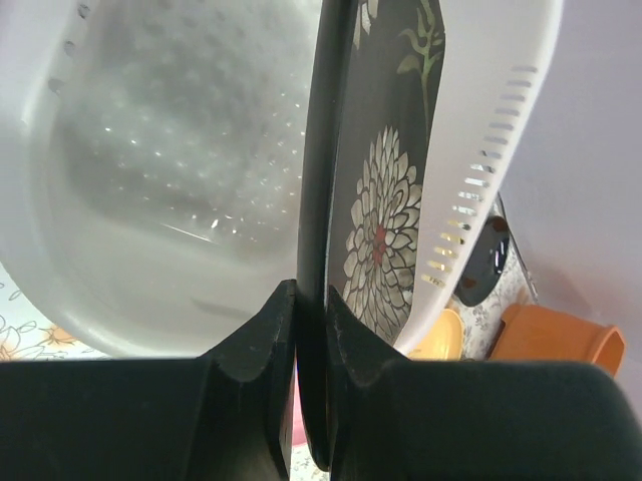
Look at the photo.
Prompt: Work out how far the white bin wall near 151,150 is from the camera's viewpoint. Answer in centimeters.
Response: About 27.6cm

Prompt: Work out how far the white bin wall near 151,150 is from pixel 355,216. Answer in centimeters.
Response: About 17.5cm

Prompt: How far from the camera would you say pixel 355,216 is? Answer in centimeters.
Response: About 17.5cm

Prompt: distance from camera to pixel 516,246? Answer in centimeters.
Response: About 75.0cm

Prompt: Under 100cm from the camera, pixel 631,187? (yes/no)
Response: Yes

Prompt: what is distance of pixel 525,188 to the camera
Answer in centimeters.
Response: About 59.6cm

